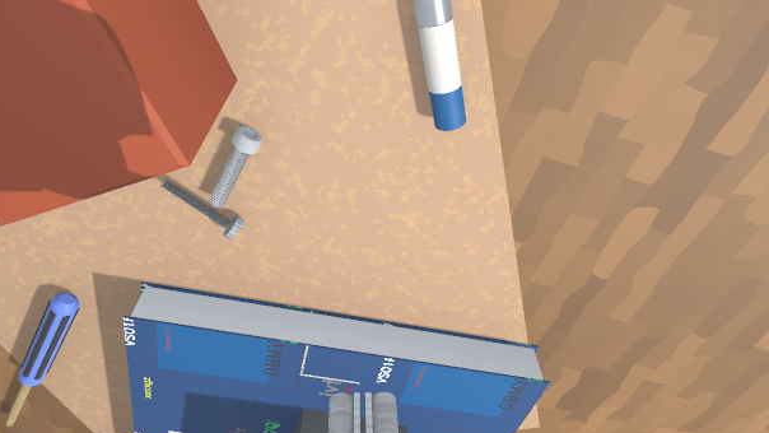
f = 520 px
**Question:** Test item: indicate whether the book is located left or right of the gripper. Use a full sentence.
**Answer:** With the gripper as reference, the book sits to the left.

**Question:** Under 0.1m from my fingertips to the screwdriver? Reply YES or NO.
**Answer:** NO

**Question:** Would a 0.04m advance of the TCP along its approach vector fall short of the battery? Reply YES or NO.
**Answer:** YES

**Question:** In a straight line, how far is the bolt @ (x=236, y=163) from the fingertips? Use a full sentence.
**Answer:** Distance from the claw tips to the bolt @ (x=236, y=163) is estimated at 0.106m.

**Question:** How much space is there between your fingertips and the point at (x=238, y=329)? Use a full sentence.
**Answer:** The straight-line distance between the gripper tips and the point at (x=238, y=329) is 0.125m.

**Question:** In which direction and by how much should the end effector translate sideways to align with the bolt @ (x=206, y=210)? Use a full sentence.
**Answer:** The left/right displacement of the bolt @ (x=206, y=210) relative to the tool tip is 0.057m to the left.

